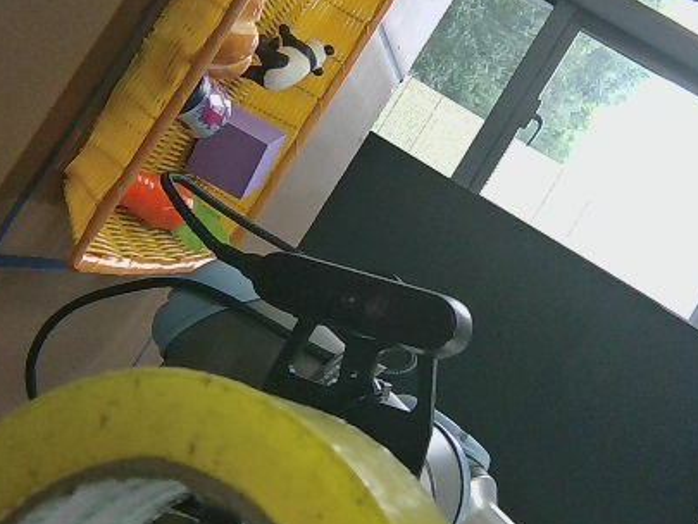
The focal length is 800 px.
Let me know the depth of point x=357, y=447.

~17.1cm

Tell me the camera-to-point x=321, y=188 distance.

~130.2cm

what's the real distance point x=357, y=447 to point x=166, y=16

~48.6cm

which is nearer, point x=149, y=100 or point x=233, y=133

point x=149, y=100

